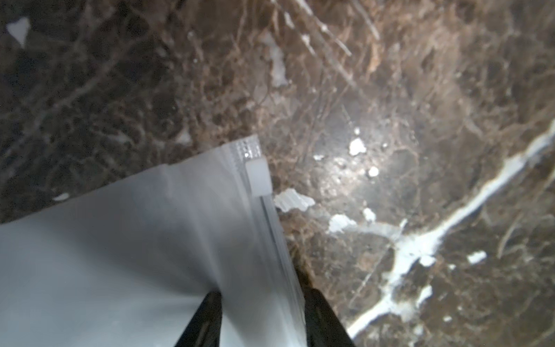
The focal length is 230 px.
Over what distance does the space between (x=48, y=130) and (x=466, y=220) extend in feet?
0.50

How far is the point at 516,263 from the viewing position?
104mm

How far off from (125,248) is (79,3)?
77 millimetres

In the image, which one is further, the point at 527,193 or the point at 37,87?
the point at 527,193

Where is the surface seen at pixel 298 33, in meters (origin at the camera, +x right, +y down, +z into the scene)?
(0.006, -0.041, 0.072)

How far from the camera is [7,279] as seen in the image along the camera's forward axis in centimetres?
8.4

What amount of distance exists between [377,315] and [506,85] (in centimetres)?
9.3

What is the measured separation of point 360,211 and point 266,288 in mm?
47

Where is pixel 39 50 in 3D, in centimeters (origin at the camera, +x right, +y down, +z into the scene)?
(-7.4, -3.6, 6.6)

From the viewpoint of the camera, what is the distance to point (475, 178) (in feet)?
0.30

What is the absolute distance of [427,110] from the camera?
3.25 inches

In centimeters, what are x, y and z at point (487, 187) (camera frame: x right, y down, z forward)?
(7.7, 0.5, 9.3)

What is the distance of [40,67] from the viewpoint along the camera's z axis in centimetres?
6.7

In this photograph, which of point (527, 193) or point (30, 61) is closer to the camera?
point (30, 61)

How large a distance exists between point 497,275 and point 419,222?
0.141 feet

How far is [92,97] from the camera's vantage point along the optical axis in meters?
0.07

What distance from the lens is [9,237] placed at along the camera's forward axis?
0.08 meters

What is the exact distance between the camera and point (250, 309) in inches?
3.85

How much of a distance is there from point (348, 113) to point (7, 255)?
13.4cm

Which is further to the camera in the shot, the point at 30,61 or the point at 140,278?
the point at 140,278

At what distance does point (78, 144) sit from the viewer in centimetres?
7.4
